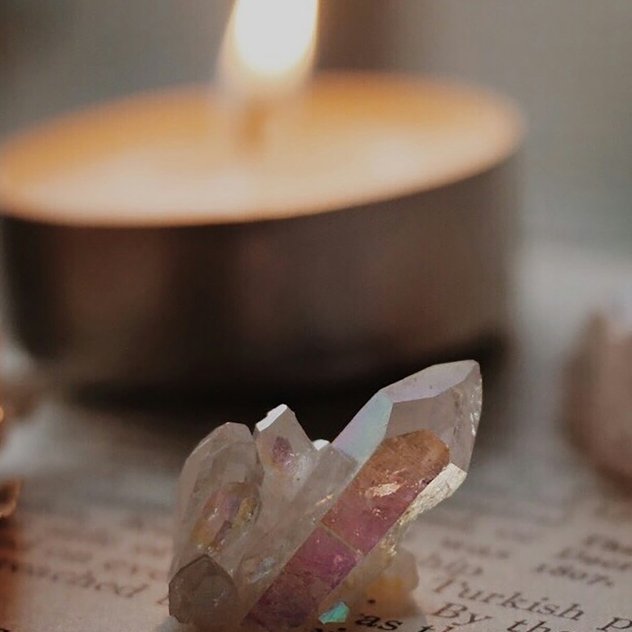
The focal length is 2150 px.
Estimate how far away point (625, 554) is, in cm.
14.3
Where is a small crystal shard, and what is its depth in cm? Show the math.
Pixel: (318, 507)
Edges: (172, 602), (480, 398)
Size in the image = sqrt((480 - 172)^2 + (602 - 398)^2) = 369 px
Actual size ≈ 2.2 cm
Depth = focal length * actual size / size in the image = 2150 * 2.2 / 369 = 12.8 cm
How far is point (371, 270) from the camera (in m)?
0.17
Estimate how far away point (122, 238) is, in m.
0.17
